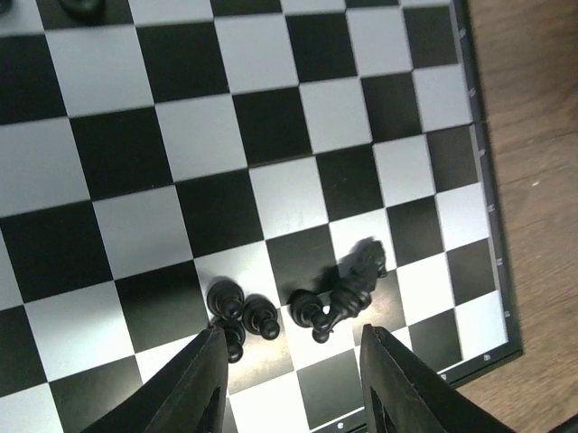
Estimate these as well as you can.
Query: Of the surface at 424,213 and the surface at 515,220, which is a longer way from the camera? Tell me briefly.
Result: I'd go with the surface at 515,220.
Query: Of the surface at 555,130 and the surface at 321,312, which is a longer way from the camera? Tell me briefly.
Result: I'd go with the surface at 555,130.
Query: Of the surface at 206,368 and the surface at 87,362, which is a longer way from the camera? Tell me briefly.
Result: I'd go with the surface at 87,362.
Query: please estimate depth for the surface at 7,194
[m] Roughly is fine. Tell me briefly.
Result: I'd say 0.13 m.
